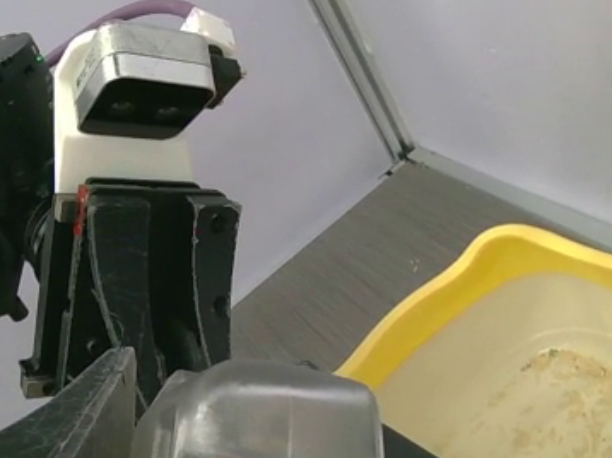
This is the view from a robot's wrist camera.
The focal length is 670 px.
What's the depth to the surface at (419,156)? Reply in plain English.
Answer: Along the camera's viewing axis, the surface at (419,156) is 923 mm out.
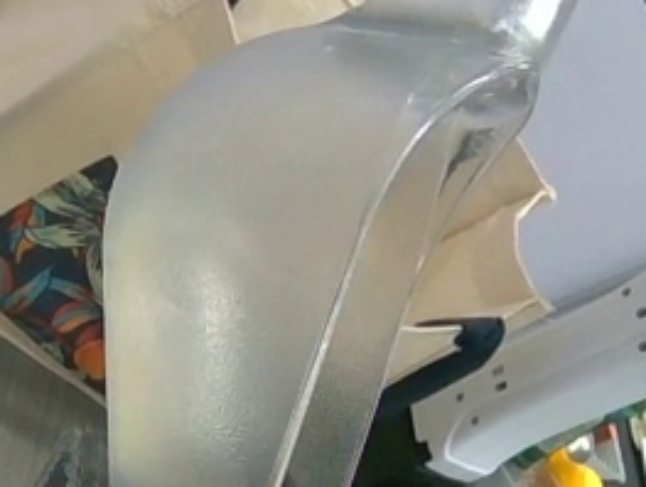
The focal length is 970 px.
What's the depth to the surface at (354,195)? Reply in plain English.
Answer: Along the camera's viewing axis, the surface at (354,195) is 128 mm out.
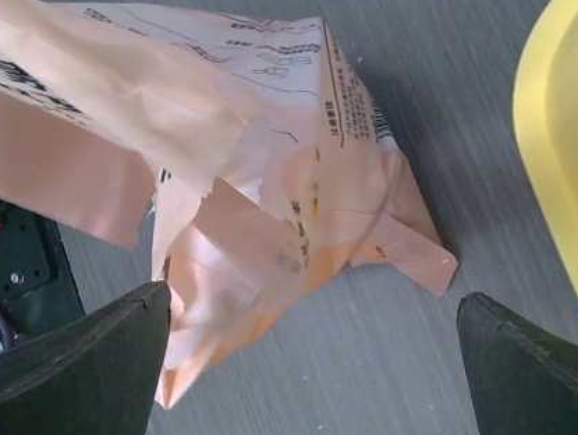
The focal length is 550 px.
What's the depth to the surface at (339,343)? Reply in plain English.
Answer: Along the camera's viewing axis, the surface at (339,343) is 353 mm out.
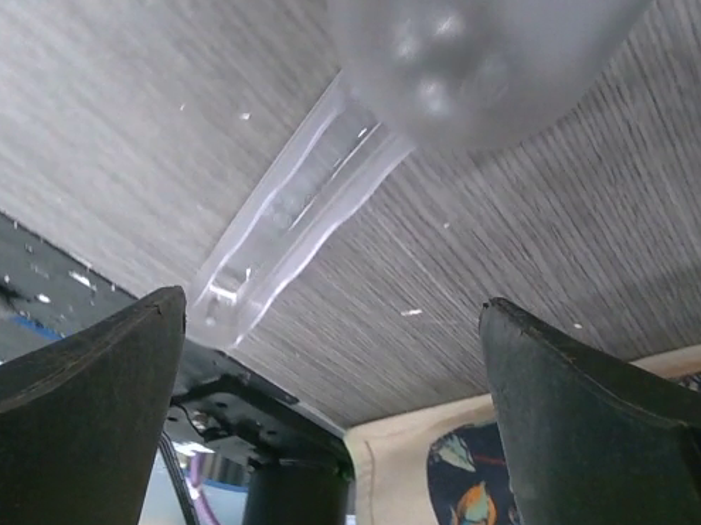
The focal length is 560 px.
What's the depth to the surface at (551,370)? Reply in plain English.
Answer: Along the camera's viewing axis, the surface at (551,370) is 102 mm out.
